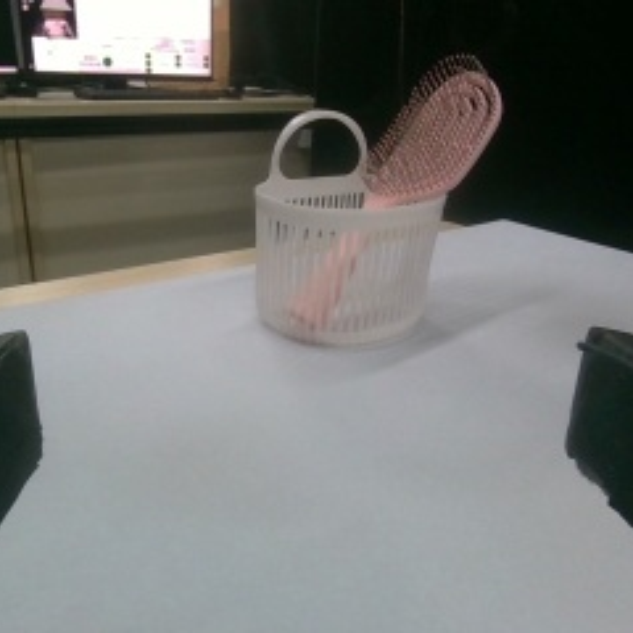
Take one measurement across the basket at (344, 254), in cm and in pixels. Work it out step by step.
Actual span ~ 11.6 cm
Opposite edges: (257, 214), (431, 247)
Apparent span = sqrt((431 - 257)**2 + (247 - 214)**2) = 177 px
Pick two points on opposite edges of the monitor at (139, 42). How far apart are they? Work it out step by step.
Actual span ~ 58.3 cm
Opposite edges: (25, 42), (212, 42)
Apparent span = 212 - 25 = 187 px
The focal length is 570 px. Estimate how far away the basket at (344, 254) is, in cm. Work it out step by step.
Distance from the camera = focal length * actual span / apparent span = 570 * 11.6 / 177 = 37.4 cm
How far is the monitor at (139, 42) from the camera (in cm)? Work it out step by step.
Distance from the camera = focal length * actual span / apparent span = 570 * 58.3 / 187 = 177.7 cm
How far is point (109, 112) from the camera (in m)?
1.40
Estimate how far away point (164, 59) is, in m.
1.81
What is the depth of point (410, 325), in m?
0.40
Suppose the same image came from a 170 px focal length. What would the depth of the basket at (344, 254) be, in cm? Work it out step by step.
Distance from the camera = focal length * actual span / apparent span = 170 * 11.6 / 177 = 11.1 cm
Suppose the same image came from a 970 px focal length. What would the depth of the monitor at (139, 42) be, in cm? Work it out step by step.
Distance from the camera = focal length * actual span / apparent span = 970 * 58.3 / 187 = 302.4 cm
